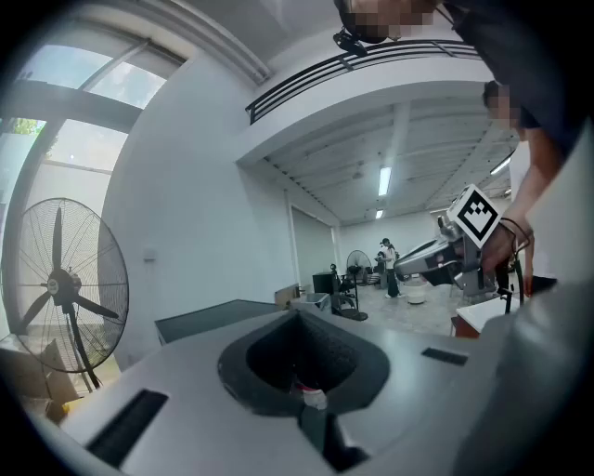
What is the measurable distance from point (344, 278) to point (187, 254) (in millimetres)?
4312

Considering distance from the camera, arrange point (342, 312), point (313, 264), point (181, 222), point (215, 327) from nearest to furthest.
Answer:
point (215, 327), point (181, 222), point (342, 312), point (313, 264)

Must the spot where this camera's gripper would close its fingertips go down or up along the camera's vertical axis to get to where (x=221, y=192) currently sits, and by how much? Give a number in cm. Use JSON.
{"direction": "up", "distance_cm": 55.6}

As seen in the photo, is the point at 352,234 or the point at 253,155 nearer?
the point at 253,155

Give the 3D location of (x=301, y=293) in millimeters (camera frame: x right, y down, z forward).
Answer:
(84, 980, 2356)

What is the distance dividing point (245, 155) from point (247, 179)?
337 millimetres

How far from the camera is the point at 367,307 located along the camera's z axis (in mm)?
3281

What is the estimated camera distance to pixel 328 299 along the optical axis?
82.77 inches

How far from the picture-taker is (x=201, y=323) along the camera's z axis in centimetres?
57.3

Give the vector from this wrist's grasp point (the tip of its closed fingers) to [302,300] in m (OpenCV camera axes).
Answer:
(0.085, 0.974, 2.046)

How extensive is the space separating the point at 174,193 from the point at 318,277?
2.740 meters

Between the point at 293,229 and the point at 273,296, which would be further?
the point at 293,229

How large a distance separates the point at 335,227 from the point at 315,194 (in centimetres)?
247.4

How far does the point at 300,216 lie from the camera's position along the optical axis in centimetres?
330.9

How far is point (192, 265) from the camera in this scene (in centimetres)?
103.6

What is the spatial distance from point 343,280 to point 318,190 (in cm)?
289.9

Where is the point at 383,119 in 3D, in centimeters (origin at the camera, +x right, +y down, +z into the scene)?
(117.0, -158.3, 136.1)

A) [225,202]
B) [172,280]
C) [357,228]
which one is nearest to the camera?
[172,280]

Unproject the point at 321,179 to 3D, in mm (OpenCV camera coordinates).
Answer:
(548, -1253, 2893)

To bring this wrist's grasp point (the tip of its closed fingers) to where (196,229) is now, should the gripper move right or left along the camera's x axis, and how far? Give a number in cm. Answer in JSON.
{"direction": "left", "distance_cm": 92.4}

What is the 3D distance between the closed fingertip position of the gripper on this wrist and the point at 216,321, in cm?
75.4

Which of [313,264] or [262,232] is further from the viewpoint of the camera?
[313,264]

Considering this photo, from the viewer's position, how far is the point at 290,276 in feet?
7.679

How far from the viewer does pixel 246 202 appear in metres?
1.764

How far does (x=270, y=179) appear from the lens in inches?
92.87

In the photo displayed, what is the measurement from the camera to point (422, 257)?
0.590 ft

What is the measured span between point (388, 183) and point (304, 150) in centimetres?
189.5
